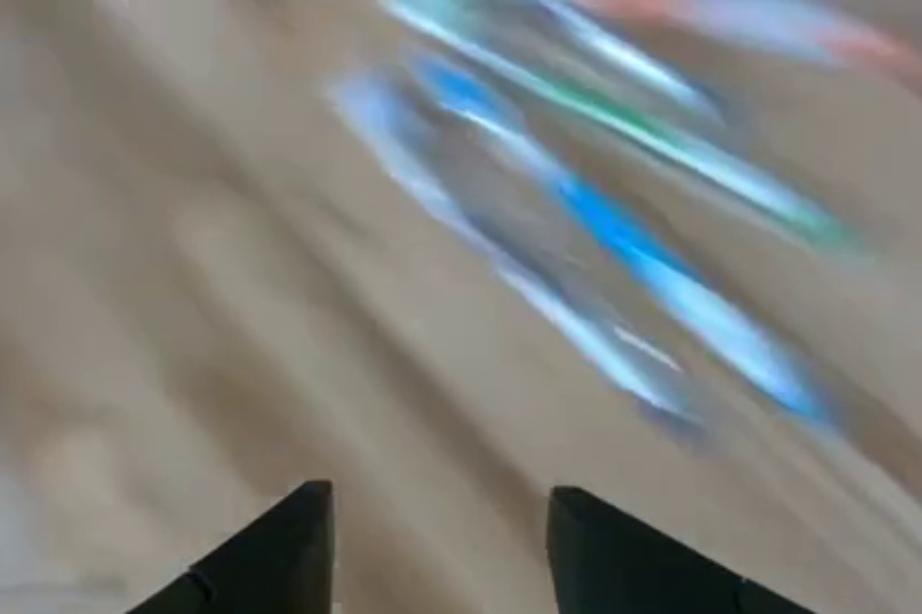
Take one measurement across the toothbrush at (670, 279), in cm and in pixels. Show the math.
Physical span ≈ 20.4 cm
Endpoints: (418, 57), (832, 423)
Span in pixels = sqrt((832 - 418)^2 + (423 - 57)^2) = 553 px
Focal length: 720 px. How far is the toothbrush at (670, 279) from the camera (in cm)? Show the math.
Depth = focal length * physical span / span in pixels = 720 * 20.4 / 553 = 26.6 cm
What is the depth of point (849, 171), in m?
0.240
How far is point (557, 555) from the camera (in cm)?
10.1
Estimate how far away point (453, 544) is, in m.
0.267
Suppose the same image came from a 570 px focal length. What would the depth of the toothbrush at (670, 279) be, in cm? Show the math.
Depth = focal length * physical span / span in pixels = 570 * 20.4 / 553 = 21.0 cm
